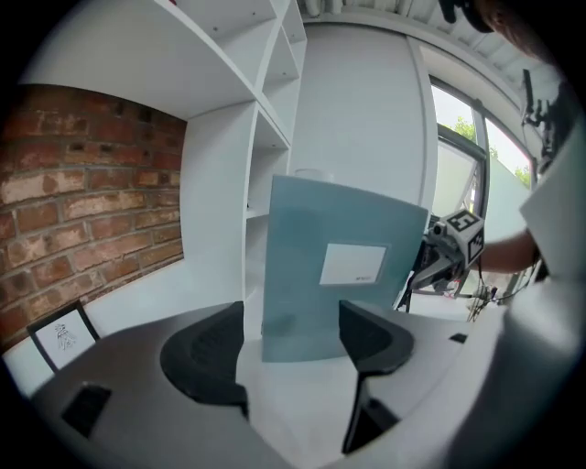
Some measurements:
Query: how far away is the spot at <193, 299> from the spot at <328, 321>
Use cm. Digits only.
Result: 37
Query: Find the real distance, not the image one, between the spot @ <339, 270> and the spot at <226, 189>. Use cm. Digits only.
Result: 28
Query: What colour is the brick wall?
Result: The brick wall is reddish-brown.
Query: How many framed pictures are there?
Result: One
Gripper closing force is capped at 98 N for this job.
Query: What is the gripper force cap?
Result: 98 N
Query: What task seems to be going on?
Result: Handling a flat folder-like item
